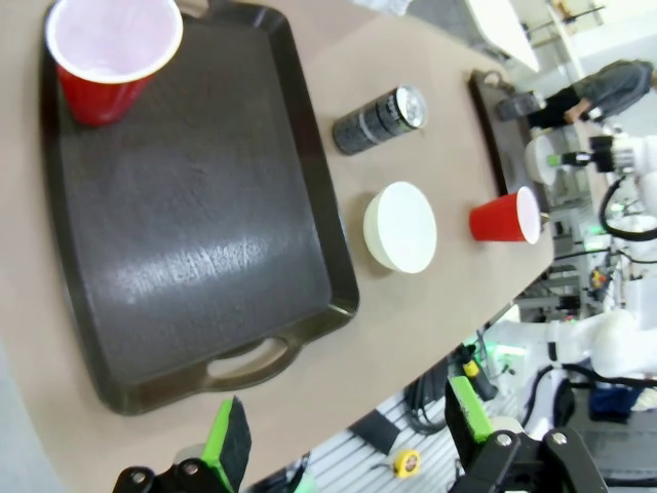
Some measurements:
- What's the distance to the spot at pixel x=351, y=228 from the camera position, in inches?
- 17.9 in
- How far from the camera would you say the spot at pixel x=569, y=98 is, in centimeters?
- 169.9 cm
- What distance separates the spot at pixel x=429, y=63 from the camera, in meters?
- 0.628 m
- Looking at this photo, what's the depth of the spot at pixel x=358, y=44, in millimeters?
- 514 mm
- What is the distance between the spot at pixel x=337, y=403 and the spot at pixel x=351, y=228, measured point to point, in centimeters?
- 21.1 cm
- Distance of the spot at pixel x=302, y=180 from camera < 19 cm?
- no
